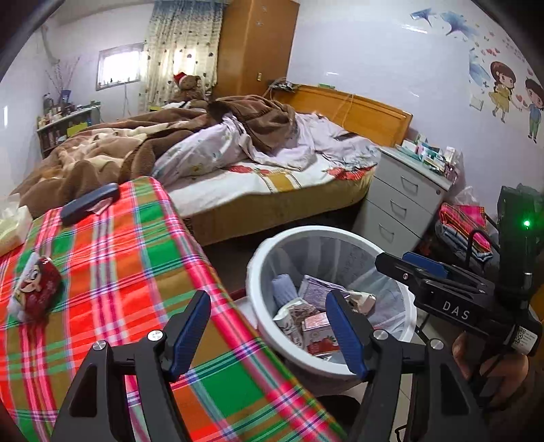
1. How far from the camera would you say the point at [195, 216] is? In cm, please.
57.9 cm
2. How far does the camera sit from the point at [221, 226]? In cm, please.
65.1 cm
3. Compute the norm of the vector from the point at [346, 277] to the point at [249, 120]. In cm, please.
81.9 cm
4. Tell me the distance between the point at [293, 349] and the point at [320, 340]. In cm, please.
7.7 cm
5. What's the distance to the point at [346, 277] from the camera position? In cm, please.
37.0 cm
